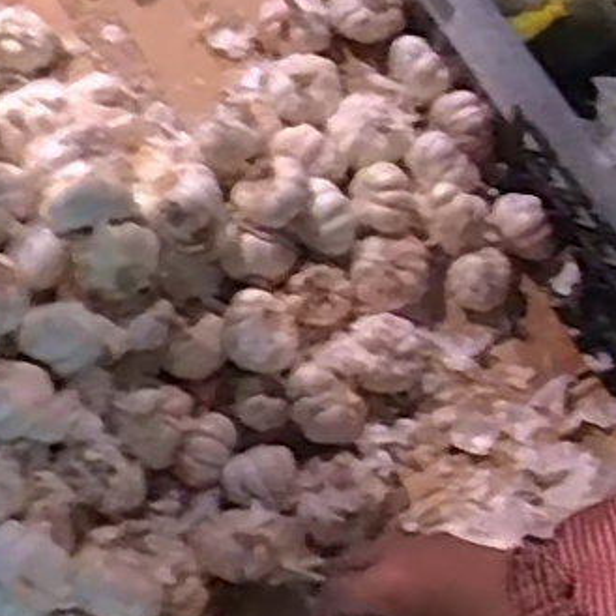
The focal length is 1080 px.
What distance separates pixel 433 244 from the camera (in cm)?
76.0

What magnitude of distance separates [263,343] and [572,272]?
228 millimetres

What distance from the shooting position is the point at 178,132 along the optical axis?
81.4 cm

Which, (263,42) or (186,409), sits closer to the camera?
(186,409)

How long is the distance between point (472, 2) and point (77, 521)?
1.533 feet

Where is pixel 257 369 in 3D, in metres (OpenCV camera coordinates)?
(-0.033, 0.040, 0.726)

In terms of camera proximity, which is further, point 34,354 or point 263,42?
point 263,42

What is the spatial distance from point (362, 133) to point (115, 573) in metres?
0.34

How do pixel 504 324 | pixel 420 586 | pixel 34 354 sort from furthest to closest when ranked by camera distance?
pixel 504 324, pixel 34 354, pixel 420 586

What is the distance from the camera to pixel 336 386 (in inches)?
28.39

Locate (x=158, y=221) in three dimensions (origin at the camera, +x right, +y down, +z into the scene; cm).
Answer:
(-9.7, -5.6, 70.5)

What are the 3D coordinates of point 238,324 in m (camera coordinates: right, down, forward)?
(-0.046, 0.010, 0.722)

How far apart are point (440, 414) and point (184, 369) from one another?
0.18 meters

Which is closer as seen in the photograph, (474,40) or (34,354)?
(34,354)

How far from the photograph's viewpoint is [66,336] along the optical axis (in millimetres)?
674

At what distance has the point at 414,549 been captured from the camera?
1.902 ft

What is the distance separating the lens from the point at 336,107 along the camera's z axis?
80.5cm

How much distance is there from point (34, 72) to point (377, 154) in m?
0.27

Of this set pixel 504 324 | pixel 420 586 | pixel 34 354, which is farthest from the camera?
pixel 504 324

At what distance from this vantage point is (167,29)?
2.808 ft

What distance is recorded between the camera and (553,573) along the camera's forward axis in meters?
0.52

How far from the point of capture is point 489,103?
0.78 m

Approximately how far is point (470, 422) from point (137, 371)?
228 millimetres
